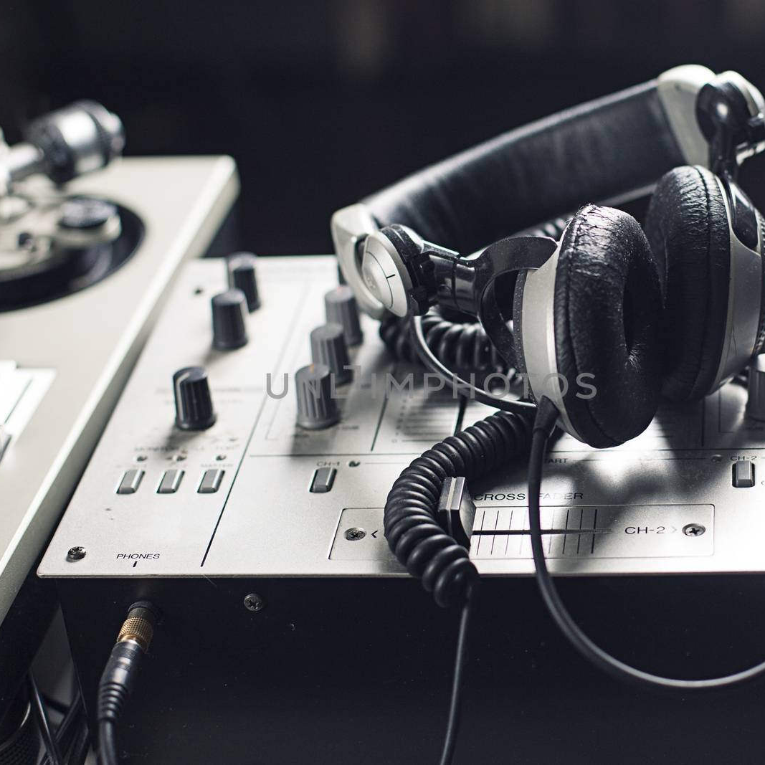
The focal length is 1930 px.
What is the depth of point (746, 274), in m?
0.70
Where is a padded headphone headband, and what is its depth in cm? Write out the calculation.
Location: (538, 172)
Edge pixels: (380, 224), (710, 72)
Apparent size = sqrt((710 - 380)^2 + (224 - 72)^2) = 363 px
Actual size: about 16.0 cm
Distance = focal length * actual size / apparent size = 1930 * 16.0 / 363 = 85.1 cm
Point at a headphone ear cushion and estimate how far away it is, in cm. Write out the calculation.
Location: (606, 325)
Edge pixels: (602, 208), (614, 444)
Apparent size = sqrt((614 - 602)^2 + (444 - 208)^2) = 236 px
Actual size: about 8.3 cm
Distance = focal length * actual size / apparent size = 1930 * 8.3 / 236 = 67.9 cm
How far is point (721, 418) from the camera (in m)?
0.75
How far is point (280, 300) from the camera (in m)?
0.88
